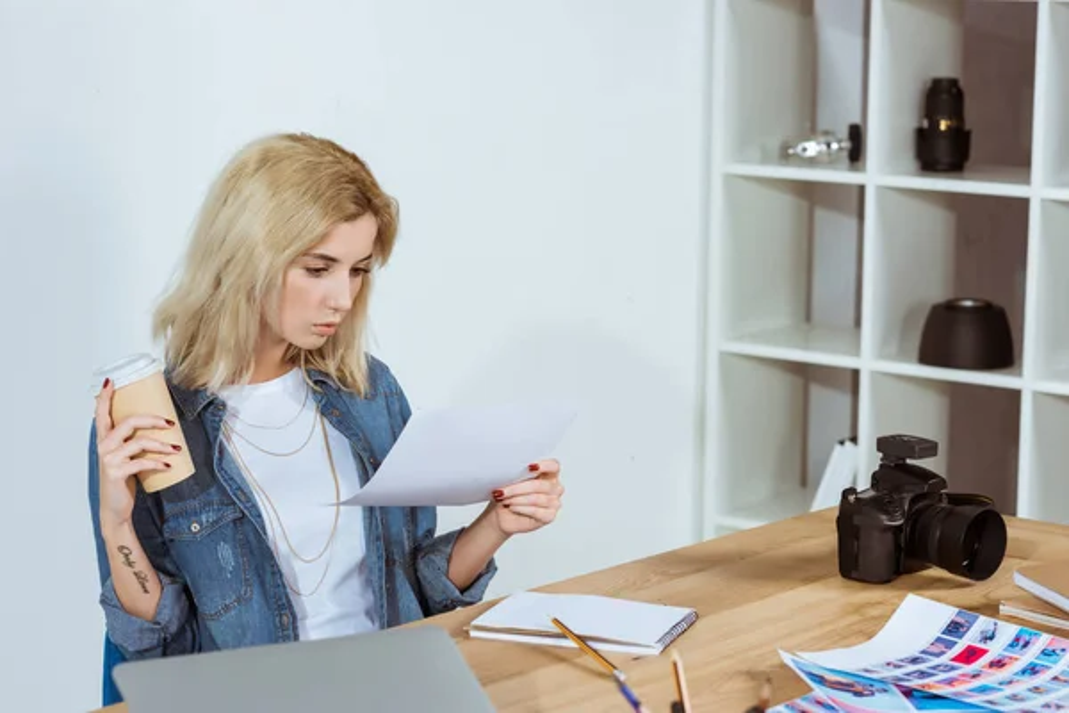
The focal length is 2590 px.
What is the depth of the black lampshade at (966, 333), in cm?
465.2
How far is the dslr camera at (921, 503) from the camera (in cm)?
348.7
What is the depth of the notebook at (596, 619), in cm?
335.0
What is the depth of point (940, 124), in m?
4.716
